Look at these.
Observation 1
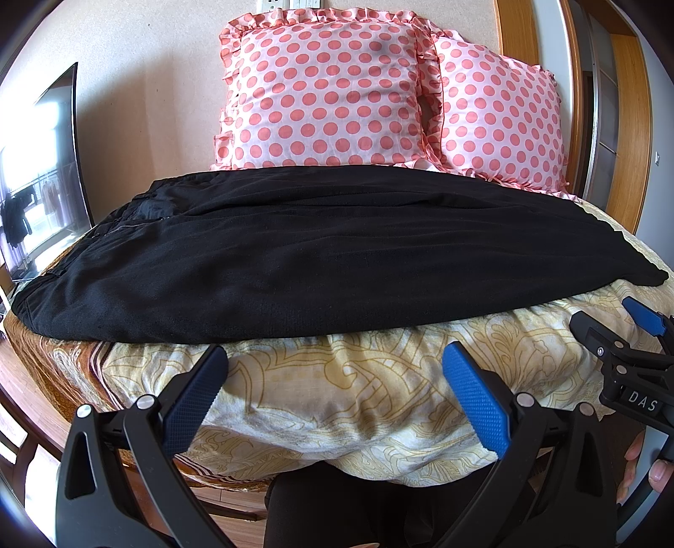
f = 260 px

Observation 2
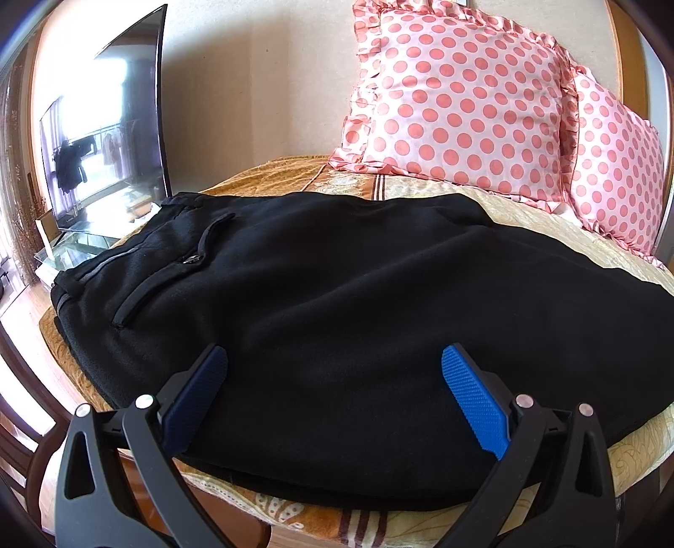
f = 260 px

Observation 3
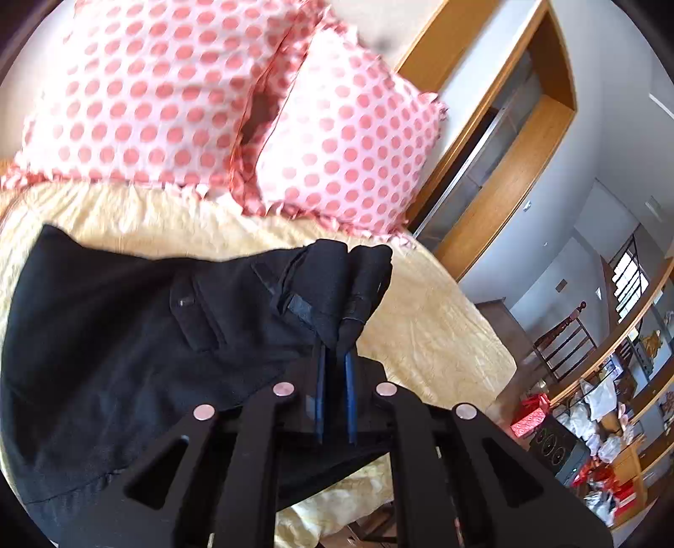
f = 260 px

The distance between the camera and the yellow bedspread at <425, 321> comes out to 0.445 meters.
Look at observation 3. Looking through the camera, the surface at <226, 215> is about 0.375 meters away.
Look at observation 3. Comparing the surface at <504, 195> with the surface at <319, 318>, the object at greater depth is the surface at <504, 195>.
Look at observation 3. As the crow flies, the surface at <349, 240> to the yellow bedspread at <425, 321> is 0.222 meters.
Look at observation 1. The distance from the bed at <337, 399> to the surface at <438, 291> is 0.087 meters.
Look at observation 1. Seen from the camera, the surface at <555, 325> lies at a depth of 0.122 meters.
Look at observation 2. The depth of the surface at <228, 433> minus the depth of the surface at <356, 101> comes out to -0.376 meters.
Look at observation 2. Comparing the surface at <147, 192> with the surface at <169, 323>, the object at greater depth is the surface at <147, 192>.
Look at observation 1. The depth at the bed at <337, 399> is 0.100 meters.
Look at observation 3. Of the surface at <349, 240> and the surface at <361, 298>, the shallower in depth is the surface at <361, 298>.
